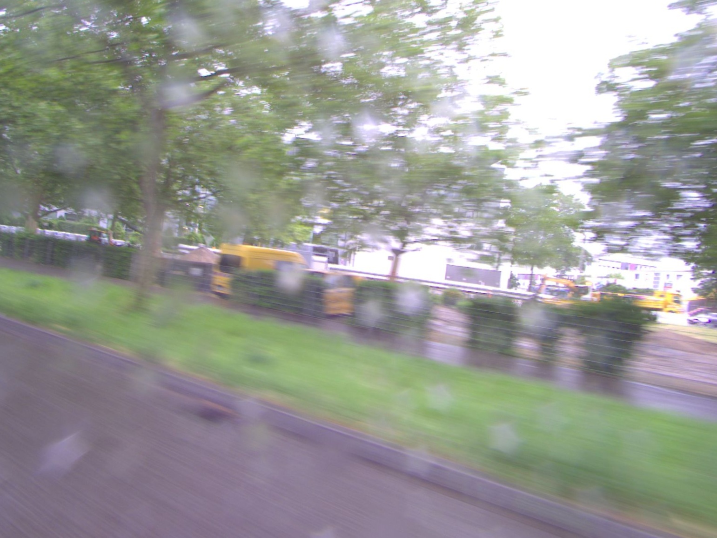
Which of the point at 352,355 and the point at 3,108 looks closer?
the point at 352,355

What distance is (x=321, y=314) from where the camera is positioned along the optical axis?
16.1m

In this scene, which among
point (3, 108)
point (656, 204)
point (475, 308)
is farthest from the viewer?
point (3, 108)

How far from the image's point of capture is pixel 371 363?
790 centimetres

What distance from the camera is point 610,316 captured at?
11.3 meters

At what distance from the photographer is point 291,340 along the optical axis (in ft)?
29.8

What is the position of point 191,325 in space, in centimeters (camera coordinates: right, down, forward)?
(-305, 99, 827)

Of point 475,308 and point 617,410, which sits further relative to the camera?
point 475,308

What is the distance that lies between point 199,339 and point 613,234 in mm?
13723

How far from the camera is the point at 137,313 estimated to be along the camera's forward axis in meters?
8.81

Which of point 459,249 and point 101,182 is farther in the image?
point 101,182

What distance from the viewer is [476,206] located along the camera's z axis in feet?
52.4

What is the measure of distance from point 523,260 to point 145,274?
12438 mm

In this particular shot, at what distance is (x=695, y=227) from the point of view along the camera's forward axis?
10.3 meters

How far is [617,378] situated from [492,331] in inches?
123

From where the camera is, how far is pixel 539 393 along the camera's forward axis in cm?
710

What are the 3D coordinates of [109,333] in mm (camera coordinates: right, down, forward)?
(-3830, 954, 6920)

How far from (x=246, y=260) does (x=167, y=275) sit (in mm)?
5762

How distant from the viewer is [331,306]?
18.8 m

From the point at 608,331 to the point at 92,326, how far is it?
11.2 m

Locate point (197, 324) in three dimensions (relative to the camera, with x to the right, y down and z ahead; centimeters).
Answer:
(-328, 109, 924)

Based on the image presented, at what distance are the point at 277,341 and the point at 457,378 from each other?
3.40 metres

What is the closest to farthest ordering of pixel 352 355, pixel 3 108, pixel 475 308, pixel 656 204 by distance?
1. pixel 352 355
2. pixel 475 308
3. pixel 656 204
4. pixel 3 108
